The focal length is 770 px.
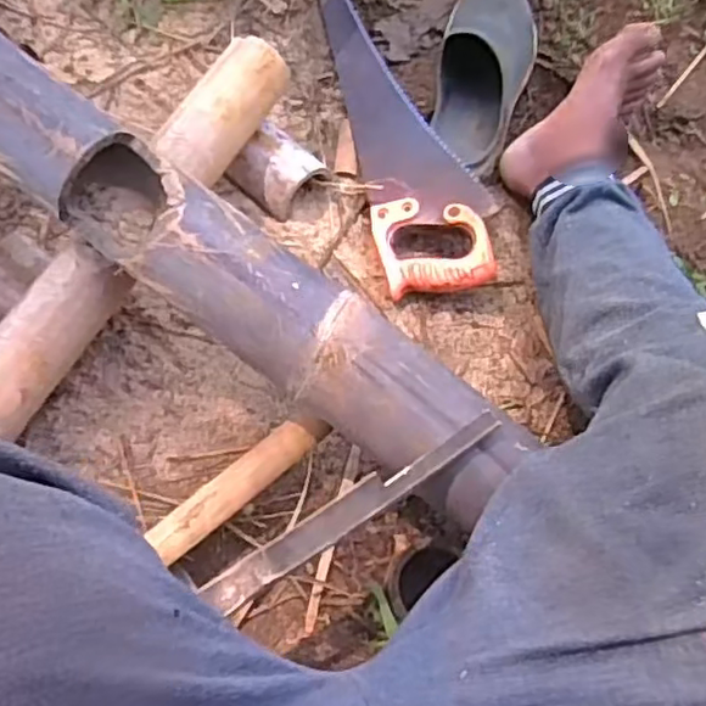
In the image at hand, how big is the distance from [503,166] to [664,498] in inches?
18.69

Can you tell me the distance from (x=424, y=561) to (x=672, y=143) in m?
0.573

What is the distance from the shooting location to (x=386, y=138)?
33.61 inches

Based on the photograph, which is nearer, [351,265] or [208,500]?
[208,500]

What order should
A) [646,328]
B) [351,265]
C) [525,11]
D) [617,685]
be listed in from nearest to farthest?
[617,685]
[646,328]
[351,265]
[525,11]

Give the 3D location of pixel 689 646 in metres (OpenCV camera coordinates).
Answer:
(0.191, 0.167, 0.436)

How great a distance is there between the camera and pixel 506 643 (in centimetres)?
45.4

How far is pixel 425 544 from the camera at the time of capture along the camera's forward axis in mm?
665

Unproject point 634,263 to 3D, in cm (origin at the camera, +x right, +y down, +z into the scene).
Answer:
(23.9, -7.6, 64.6)

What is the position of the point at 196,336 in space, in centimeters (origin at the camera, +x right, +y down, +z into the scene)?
(-15.8, -1.7, 78.2)

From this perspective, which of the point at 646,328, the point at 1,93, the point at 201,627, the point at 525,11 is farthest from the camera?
the point at 525,11

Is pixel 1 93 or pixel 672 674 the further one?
pixel 1 93

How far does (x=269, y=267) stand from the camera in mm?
621

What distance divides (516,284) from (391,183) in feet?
0.569

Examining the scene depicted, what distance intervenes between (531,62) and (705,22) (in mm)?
248

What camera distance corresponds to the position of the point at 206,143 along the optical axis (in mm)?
745

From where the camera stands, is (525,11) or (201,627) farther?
(525,11)

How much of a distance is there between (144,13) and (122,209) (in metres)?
0.398

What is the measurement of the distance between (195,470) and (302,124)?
1.380 feet

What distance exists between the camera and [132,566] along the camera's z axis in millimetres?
359

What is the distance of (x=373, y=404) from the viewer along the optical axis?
1.968ft

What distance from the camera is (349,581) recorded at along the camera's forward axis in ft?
2.267

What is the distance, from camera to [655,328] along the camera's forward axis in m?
0.565
